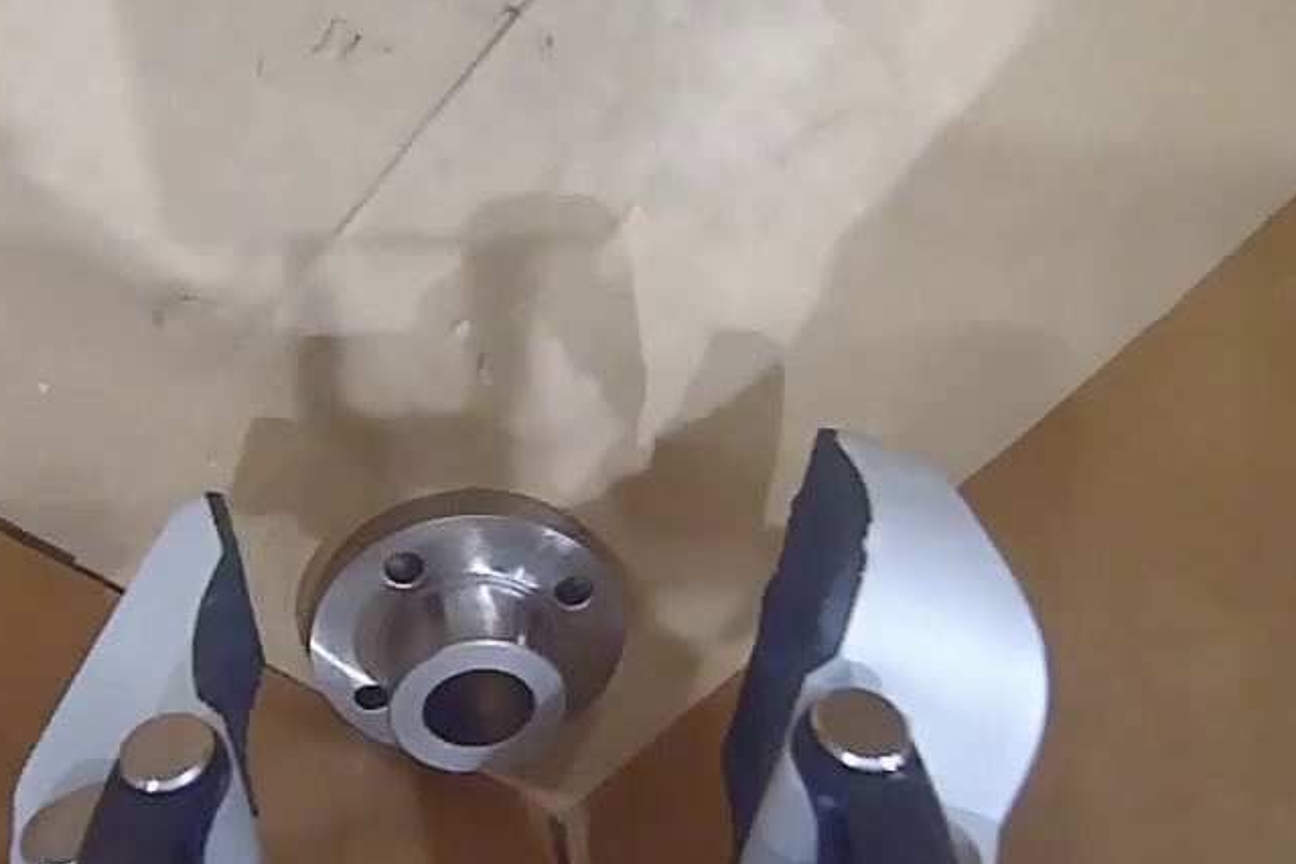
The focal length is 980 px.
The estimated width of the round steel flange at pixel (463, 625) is 5.4 centimeters.
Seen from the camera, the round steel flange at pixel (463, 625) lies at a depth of 16.2 centimeters.
